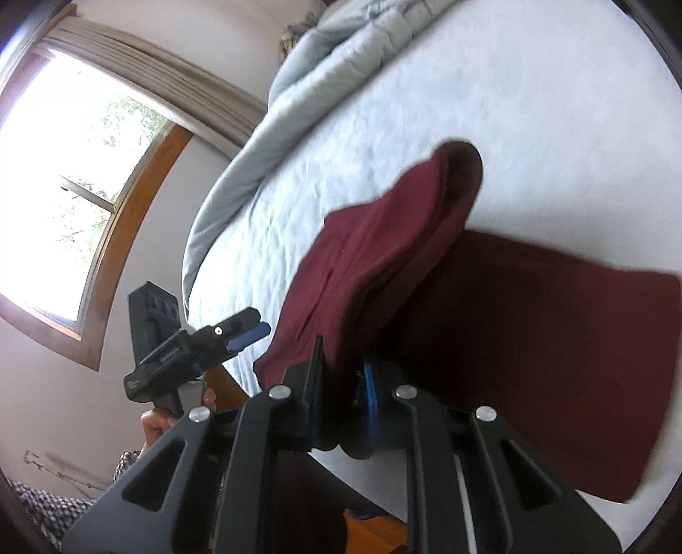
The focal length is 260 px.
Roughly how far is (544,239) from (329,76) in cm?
72.4

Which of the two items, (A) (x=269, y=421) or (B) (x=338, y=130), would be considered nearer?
(A) (x=269, y=421)

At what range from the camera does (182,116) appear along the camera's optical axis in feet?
3.218

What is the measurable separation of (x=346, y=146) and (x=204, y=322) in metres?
0.548

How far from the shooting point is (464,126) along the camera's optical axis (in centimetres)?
31.3

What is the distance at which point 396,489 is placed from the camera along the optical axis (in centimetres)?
20.0

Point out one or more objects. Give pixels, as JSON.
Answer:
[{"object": "bright window", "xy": [76, 179]}, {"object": "pants", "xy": [532, 341]}]

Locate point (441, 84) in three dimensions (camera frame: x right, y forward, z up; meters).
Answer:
(0.203, 0.391, 0.396)

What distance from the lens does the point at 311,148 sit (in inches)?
24.99

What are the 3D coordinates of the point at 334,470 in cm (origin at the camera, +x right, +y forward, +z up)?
(-0.9, 25.7, -23.3)

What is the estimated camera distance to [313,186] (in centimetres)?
53.4

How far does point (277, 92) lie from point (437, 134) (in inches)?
35.51

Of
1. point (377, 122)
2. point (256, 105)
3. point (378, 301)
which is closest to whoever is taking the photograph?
point (378, 301)

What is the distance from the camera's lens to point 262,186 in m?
0.720

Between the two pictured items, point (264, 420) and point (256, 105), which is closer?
point (264, 420)

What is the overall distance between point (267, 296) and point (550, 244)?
412 mm

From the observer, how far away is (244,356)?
1.466 feet

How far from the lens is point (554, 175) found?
0.630 feet
